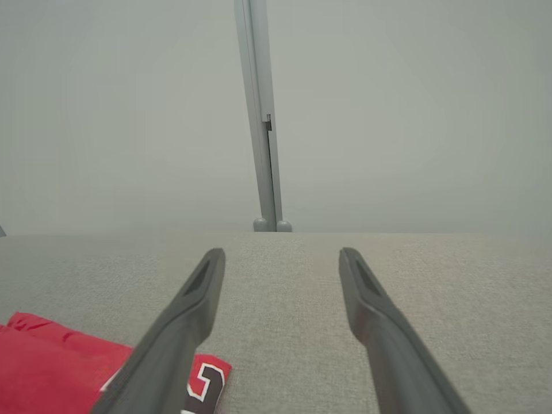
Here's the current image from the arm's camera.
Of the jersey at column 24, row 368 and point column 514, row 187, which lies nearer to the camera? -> The jersey at column 24, row 368.
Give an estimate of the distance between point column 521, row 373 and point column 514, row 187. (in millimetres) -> Around 556 millimetres.
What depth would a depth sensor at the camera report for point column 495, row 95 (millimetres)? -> Around 551 millimetres.
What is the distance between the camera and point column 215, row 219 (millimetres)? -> Around 806 millimetres.
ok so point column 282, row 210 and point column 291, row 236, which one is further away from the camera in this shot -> Point column 282, row 210.
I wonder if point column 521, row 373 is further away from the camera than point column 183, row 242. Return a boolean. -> False
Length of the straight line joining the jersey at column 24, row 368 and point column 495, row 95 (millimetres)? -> Around 776 millimetres.
